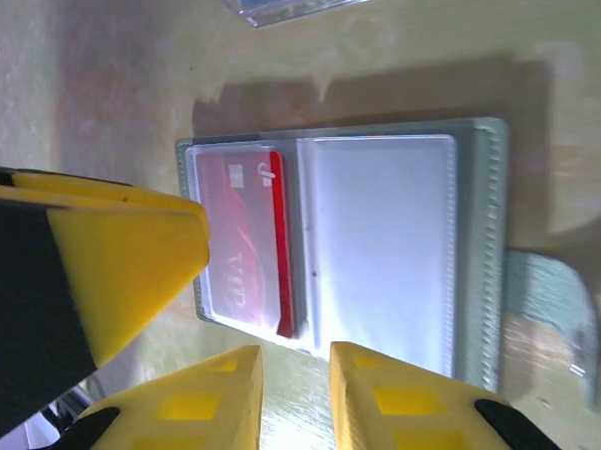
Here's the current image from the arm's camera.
The remaining forward travel before the fingers are even with the red credit card at pixel 242,195 is 9.8 centimetres.
Relative to the end effector, the red credit card at pixel 242,195 falls on the left.
